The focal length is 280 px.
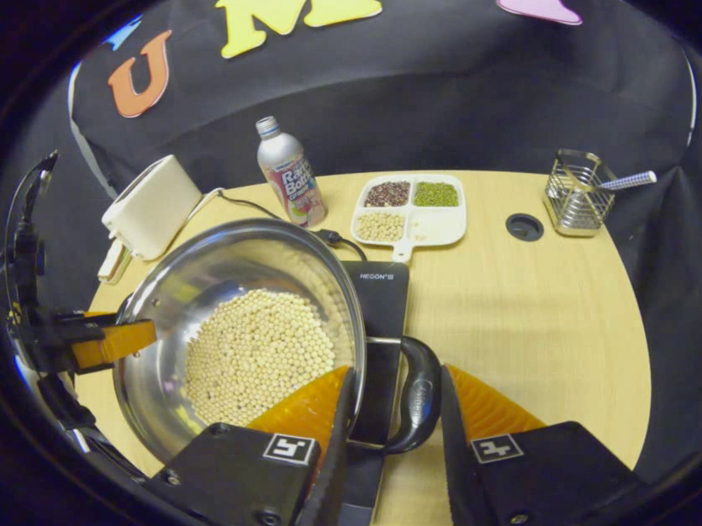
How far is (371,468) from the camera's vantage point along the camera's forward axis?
148 millimetres

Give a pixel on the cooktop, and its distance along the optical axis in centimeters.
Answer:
(385, 293), 24.2 centimeters

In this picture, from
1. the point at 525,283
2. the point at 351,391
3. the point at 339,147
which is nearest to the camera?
the point at 351,391

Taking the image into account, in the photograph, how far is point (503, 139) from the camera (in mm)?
410

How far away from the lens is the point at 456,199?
1.114 ft

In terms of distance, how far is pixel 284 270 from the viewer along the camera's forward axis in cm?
24.2

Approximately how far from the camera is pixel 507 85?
310mm

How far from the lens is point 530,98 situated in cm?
31.3

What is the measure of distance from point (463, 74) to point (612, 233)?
2.122 feet

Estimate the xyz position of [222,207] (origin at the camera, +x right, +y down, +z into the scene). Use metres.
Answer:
(-0.287, -0.138, 0.533)

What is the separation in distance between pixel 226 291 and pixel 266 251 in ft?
0.252

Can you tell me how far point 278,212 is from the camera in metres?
0.459

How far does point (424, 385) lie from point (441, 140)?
0.499 metres

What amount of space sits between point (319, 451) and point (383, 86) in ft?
1.778

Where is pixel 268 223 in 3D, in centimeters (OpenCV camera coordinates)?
(-7.3, -3.8, 22.5)

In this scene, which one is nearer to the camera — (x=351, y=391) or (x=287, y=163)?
(x=351, y=391)

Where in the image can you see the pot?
[221, 268]

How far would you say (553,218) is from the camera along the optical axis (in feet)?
0.906

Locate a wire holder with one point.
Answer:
(578, 202)

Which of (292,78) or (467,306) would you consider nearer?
(467,306)
